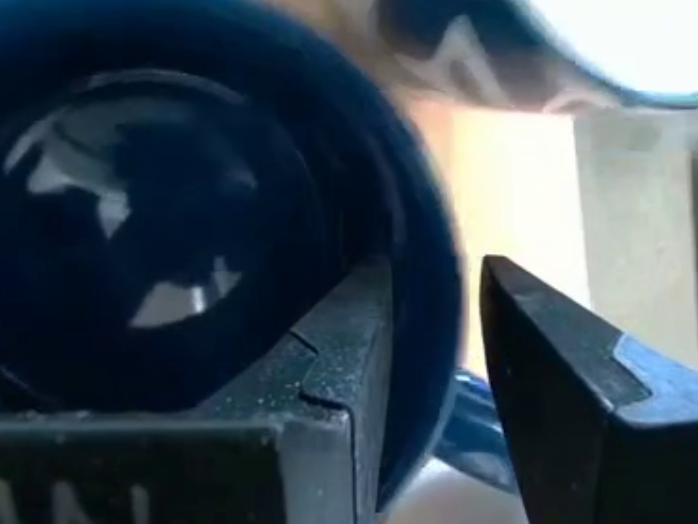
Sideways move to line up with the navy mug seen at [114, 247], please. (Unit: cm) left by 7.0 cm
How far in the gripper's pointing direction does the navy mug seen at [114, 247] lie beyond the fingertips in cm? 2.1 cm
